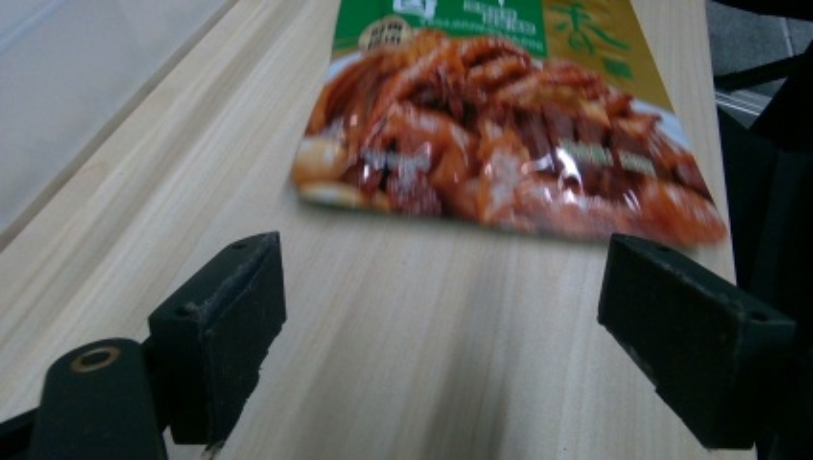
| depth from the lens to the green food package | 17.6 centimeters |
